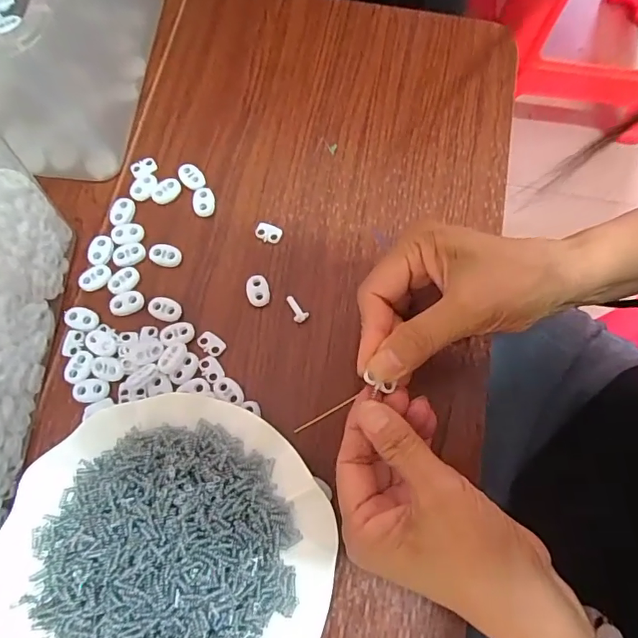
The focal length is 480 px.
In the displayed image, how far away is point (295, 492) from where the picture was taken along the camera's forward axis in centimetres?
27.9

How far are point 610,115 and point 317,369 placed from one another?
0.99 meters

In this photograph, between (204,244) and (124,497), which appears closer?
(124,497)

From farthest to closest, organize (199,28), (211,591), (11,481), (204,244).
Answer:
(199,28) > (204,244) > (11,481) > (211,591)

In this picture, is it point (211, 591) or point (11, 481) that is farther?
point (11, 481)

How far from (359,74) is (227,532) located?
35.8cm

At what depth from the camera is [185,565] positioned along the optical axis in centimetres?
26.6

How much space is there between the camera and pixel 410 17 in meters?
0.41

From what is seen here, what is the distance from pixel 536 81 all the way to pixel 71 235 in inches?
34.80

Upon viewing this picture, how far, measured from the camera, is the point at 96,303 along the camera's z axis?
0.34 metres

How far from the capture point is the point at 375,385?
25.0 centimetres

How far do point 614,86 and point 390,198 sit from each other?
2.611 ft

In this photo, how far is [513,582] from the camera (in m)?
0.19

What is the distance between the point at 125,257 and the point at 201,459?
0.16 m

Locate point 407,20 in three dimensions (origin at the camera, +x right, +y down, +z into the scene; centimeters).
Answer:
(7.7, -25.7, 41.5)

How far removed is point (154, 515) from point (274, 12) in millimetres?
404

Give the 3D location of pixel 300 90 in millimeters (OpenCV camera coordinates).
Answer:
(-15, -185, 392)

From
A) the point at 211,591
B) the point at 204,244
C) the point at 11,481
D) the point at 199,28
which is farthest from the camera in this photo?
the point at 199,28

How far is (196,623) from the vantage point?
0.845ft

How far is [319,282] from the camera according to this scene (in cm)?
33.9

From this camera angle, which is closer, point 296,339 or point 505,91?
point 296,339

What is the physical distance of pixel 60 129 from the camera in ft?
1.19

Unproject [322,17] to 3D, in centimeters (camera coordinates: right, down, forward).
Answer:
(0.3, -25.8, 41.5)
